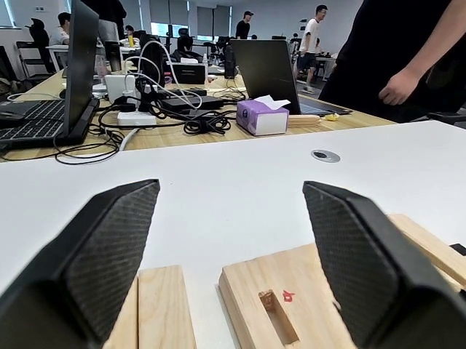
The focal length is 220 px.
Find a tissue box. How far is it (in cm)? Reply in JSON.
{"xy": [256, 118], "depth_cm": 55.4}
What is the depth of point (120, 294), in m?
0.07
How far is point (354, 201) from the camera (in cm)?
6.9
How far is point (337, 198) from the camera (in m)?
0.07
